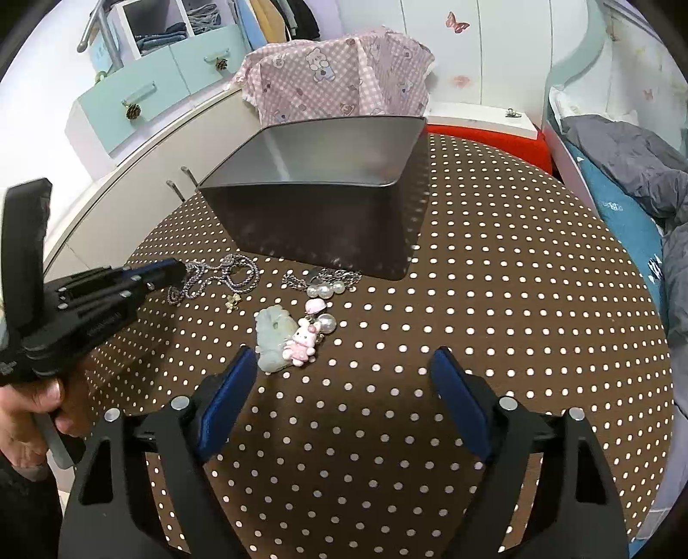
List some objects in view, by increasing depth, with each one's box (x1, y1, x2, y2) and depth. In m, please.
1. pink kitten charm: [282, 318, 321, 367], 0.133 m
2. pink checkered cloth: [233, 28, 434, 126], 0.678 m
3. red fabric: [427, 124, 553, 174], 0.874 m

